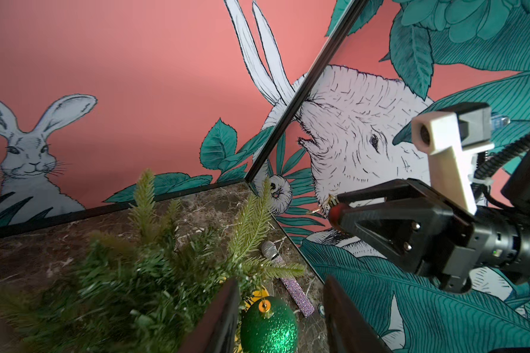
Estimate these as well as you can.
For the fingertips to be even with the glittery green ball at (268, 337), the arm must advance 0.04 meters.
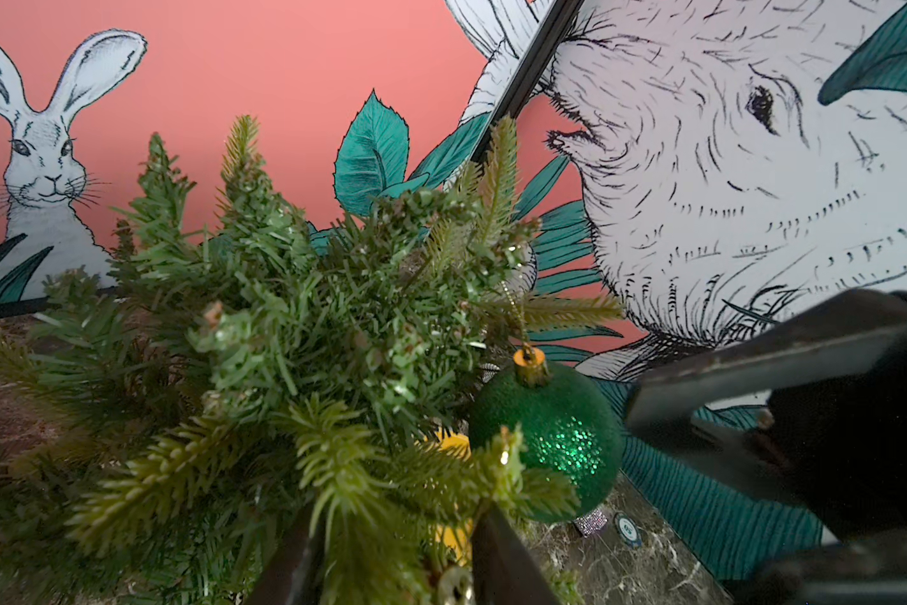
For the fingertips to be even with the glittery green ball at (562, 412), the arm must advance 0.05 meters.
